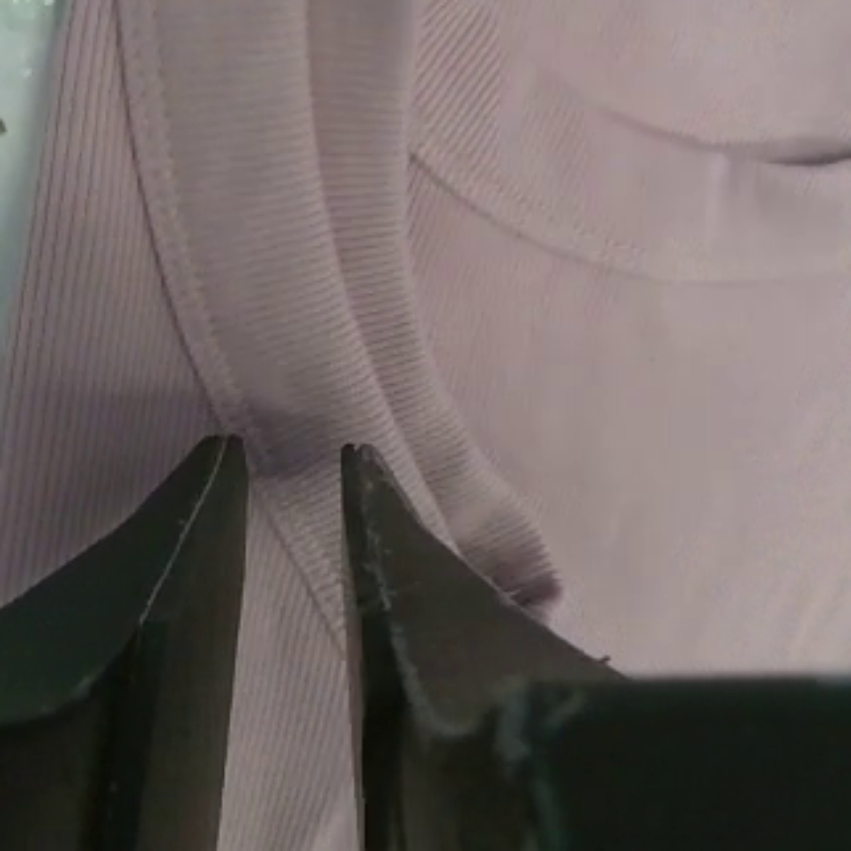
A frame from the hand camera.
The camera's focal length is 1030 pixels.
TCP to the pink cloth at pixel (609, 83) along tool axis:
6 cm
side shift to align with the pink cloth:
5 cm to the right
